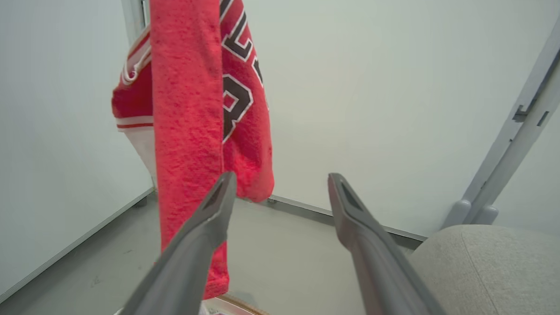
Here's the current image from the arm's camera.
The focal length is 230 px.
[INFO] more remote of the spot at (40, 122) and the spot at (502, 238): spot at (40, 122)
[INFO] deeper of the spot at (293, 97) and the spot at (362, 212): spot at (293, 97)
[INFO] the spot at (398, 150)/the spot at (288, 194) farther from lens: spot at (288, 194)
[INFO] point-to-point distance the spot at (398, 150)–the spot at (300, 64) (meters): 0.352
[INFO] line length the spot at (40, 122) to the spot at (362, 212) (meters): 0.638
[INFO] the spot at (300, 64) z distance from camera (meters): 0.610
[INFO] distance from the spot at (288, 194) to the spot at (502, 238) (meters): 0.553
